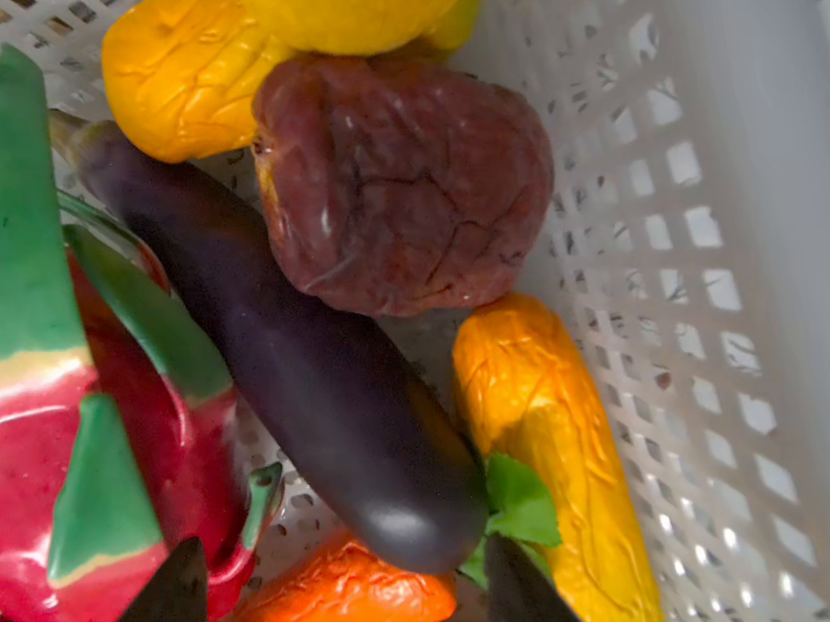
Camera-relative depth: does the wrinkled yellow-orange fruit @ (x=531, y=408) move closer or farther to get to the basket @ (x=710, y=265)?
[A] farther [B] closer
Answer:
B
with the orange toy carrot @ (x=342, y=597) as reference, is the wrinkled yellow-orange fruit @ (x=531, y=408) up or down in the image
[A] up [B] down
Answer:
A
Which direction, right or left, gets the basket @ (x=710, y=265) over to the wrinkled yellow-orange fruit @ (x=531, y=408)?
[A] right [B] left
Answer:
B
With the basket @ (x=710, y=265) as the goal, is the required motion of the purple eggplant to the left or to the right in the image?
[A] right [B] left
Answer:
A
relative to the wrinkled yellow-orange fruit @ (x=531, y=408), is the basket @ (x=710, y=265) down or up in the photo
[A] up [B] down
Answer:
A
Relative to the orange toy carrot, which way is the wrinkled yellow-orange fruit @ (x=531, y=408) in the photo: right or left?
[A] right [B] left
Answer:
A
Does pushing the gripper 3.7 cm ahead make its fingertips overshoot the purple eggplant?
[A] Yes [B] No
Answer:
B
